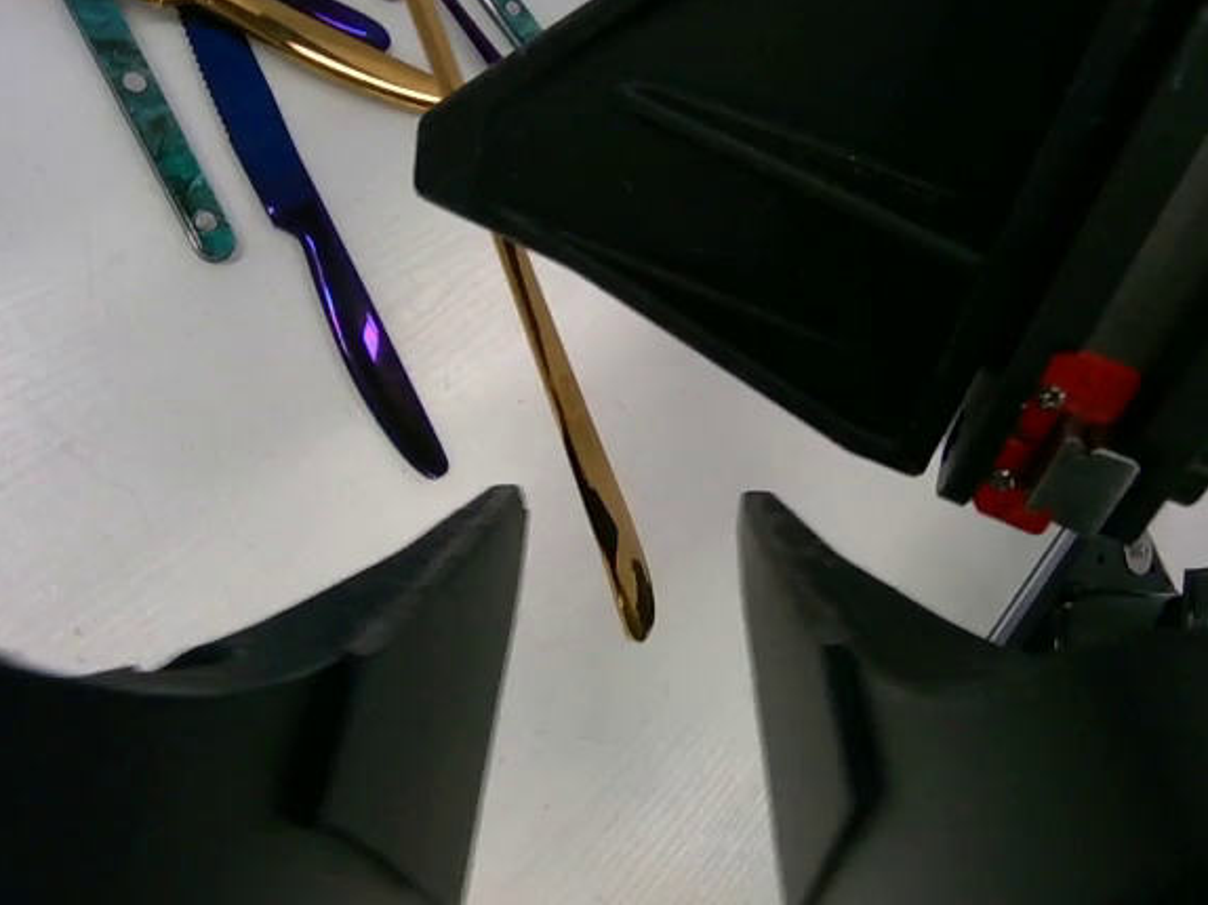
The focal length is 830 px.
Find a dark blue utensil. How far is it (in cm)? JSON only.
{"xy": [259, 137], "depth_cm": 27.0}
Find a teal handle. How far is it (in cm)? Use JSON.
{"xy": [91, 1], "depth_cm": 24.5}
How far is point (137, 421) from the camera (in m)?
0.25
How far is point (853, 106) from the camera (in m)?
0.08
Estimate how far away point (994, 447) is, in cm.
8.0
